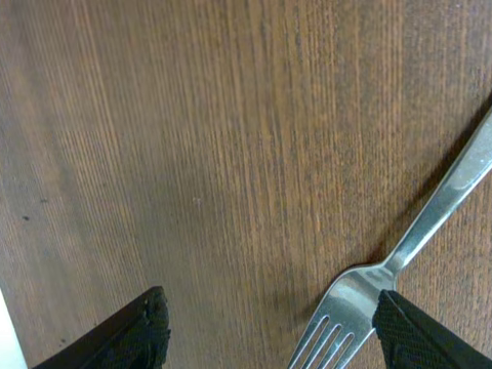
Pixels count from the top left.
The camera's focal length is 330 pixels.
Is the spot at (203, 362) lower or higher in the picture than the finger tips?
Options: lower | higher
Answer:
lower
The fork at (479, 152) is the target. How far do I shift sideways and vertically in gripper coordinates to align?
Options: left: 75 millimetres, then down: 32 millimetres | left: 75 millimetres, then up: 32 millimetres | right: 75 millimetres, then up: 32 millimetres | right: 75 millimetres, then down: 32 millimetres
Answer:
right: 75 millimetres, then up: 32 millimetres
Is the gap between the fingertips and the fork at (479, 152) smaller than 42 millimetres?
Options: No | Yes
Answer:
No
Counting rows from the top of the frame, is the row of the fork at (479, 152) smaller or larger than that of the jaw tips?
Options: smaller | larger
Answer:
smaller
